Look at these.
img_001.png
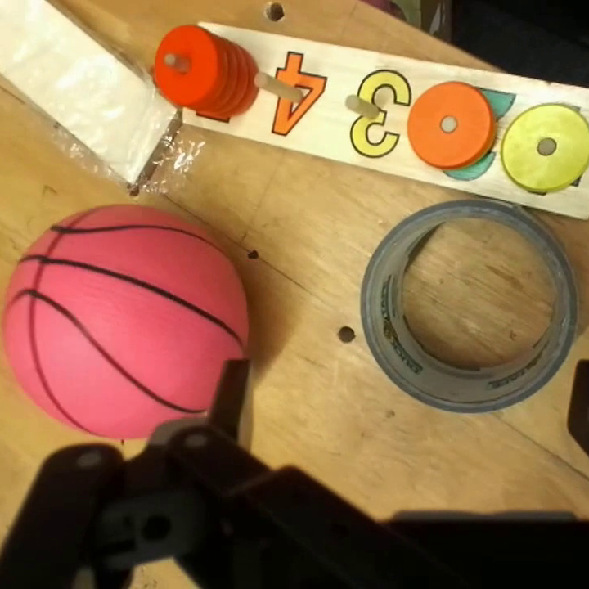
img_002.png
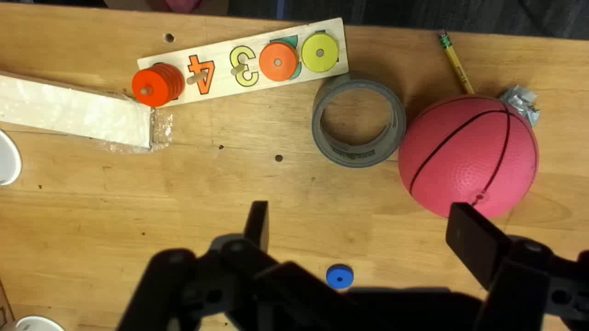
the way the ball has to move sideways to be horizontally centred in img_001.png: right.
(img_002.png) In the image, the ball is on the right.
